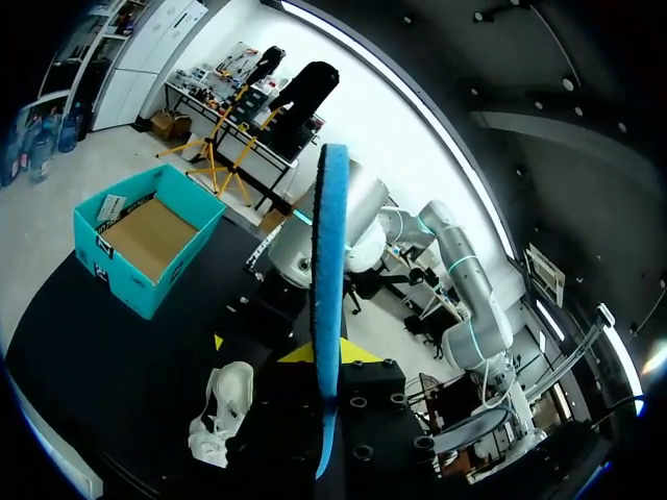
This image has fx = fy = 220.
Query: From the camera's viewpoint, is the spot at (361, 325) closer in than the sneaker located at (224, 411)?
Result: No
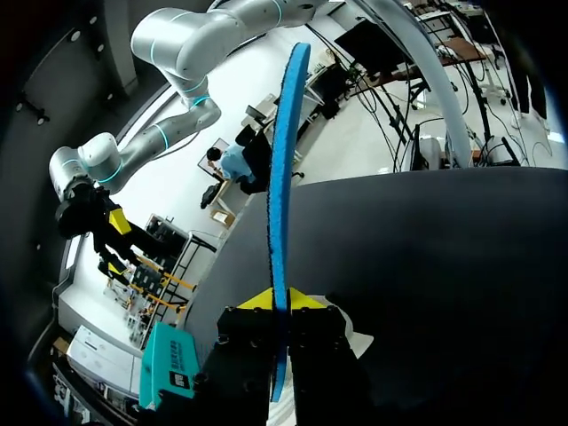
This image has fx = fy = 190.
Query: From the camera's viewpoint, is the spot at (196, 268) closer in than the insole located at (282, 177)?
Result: No
